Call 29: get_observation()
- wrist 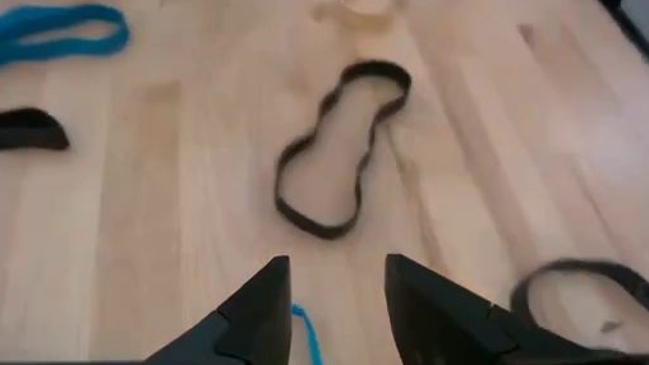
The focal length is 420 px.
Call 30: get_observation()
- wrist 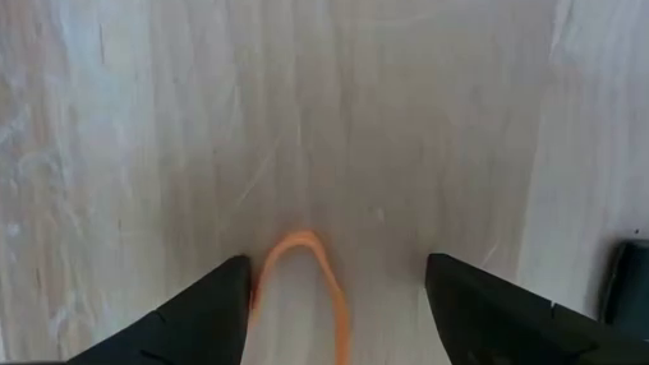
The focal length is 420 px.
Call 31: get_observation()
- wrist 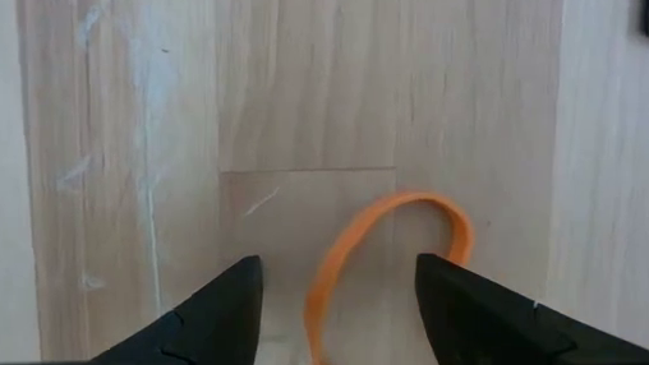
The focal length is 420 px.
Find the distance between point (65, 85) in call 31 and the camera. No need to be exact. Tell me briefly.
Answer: Depth: 97 millimetres.
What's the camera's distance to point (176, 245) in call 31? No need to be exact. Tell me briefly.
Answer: It's roughly 105 millimetres from the lens.
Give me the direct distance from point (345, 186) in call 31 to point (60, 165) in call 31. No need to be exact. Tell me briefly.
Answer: They're about 73 millimetres apart.
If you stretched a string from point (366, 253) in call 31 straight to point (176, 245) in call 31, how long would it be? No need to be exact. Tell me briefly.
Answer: About 51 millimetres, straight-line.
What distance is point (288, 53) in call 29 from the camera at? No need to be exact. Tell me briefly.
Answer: I'd say 317 millimetres.
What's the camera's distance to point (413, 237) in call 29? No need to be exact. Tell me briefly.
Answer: Looks like 247 millimetres.
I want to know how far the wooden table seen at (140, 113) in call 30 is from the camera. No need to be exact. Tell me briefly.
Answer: Roughly 92 millimetres from the viewpoint.
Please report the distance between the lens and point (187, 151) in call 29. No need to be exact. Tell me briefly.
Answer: That's 263 millimetres.
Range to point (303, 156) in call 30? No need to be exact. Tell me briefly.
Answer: The camera is 97 millimetres from point (303, 156) in call 30.
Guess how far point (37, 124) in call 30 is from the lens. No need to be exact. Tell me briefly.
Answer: I'd say 91 millimetres.
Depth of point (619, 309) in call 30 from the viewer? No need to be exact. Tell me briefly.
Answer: Estimated at 108 millimetres.
